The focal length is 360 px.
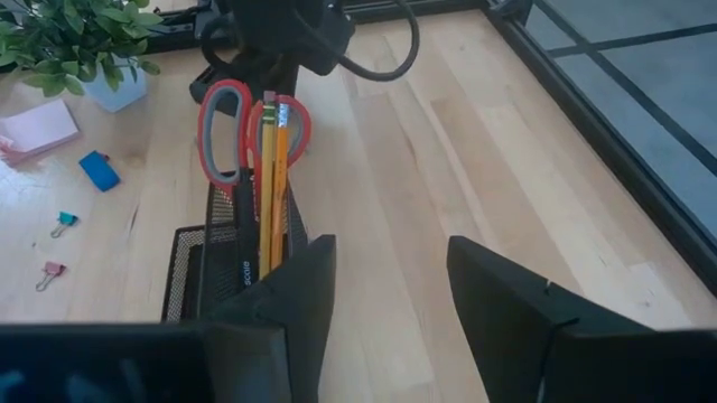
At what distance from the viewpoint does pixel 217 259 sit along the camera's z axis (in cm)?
24.4

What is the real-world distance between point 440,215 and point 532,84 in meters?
0.236

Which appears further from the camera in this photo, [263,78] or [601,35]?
[601,35]

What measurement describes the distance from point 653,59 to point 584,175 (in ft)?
6.899

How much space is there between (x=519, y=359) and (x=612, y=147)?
1.262 ft

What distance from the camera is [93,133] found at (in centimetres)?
42.3

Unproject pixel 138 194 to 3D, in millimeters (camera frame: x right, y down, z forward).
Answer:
(-223, -6, 370)

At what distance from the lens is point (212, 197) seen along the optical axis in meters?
0.252

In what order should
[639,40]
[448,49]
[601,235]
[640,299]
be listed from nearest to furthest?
[640,299], [601,235], [448,49], [639,40]

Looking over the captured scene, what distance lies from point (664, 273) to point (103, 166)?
0.540 m

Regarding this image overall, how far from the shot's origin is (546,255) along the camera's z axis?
1.045 feet

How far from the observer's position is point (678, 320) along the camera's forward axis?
28.2 centimetres

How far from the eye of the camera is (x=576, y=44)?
1.959 m

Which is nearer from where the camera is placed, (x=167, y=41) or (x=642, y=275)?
(x=642, y=275)

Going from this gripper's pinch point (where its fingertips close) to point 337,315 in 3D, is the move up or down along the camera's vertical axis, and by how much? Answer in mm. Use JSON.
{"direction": "down", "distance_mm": 74}

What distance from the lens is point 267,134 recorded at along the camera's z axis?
23.5cm

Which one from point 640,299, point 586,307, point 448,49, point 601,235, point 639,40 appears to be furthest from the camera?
point 639,40

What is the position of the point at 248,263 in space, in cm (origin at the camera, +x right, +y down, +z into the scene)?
(-7.6, 4.4, 25.4)

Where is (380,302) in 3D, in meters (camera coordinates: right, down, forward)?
(0.019, 0.084, 0.299)

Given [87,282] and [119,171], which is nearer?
[87,282]

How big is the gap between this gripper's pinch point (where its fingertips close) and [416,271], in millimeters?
213

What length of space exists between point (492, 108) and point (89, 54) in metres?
0.442

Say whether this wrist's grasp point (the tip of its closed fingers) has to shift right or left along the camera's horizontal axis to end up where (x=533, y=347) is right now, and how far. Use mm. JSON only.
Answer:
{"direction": "right", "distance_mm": 20}

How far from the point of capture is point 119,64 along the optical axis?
39.0 cm

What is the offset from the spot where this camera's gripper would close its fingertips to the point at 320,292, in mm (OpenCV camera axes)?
(-19, 4, -20)

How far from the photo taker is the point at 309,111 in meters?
0.437

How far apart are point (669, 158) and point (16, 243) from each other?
1.963m
